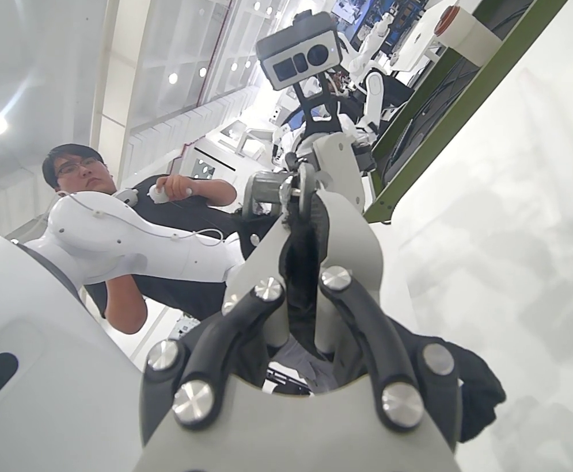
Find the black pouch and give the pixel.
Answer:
(478, 391)

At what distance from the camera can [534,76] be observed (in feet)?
1.161

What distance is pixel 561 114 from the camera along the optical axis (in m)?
0.284

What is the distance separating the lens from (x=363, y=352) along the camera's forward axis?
0.233 ft

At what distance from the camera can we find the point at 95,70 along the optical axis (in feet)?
14.289

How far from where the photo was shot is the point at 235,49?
610.8cm

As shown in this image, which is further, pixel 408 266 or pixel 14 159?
pixel 14 159

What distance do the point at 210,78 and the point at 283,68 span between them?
284.33 inches

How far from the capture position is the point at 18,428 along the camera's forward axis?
22.7 cm

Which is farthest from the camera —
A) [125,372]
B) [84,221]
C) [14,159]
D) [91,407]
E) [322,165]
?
[14,159]

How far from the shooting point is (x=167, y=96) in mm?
5706

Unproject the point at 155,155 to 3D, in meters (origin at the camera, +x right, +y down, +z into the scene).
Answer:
(-2.816, -1.731, 5.953)

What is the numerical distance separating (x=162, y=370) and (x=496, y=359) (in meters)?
0.304

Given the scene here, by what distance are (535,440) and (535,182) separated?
25.9 centimetres

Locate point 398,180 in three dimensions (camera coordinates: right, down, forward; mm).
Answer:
(285, -139, 678)

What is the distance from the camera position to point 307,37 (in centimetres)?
19.9

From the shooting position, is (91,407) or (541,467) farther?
(91,407)

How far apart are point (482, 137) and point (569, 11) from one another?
0.221 m
